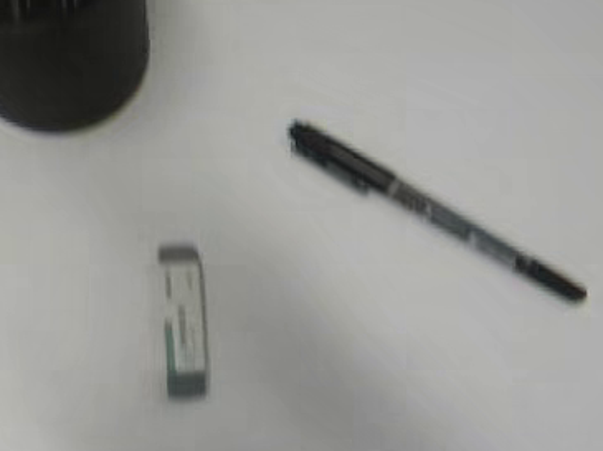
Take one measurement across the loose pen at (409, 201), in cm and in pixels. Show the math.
Actual size ≈ 13.6 cm
Edge pixels: (288, 131), (581, 301)
Apparent size = √((581 − 288)² + (301 − 131)²) = 339 px
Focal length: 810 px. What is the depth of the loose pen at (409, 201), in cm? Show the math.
Depth = focal length × actual size ÷ apparent size = 810 × 13.6 ÷ 339 = 32.5 cm
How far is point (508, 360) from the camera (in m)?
0.325
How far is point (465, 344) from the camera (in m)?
0.326
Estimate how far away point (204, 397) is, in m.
0.325
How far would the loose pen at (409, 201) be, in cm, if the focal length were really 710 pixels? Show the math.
Depth = focal length × actual size ÷ apparent size = 710 × 13.6 ÷ 339 = 28.5 cm
